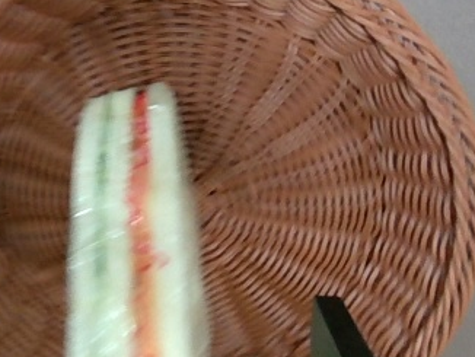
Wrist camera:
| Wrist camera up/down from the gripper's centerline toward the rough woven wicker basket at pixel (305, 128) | Up |
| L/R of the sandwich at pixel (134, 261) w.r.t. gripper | Left |
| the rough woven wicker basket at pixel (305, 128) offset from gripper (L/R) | 7.2 centimeters right |
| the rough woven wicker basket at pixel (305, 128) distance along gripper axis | 13.8 centimeters |
